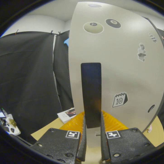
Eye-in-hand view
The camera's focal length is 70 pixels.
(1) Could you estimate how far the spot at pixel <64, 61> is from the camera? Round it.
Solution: I'd estimate 1.02 m.
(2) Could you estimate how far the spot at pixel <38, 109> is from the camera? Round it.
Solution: I'd estimate 0.88 m.
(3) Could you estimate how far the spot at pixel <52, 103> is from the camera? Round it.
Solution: I'd estimate 1.03 m.
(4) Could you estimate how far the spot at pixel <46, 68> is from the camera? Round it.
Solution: I'd estimate 0.99 m.
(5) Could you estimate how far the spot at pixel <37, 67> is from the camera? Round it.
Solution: I'd estimate 0.90 m.
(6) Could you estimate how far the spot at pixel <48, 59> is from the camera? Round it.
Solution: I'd estimate 1.00 m.
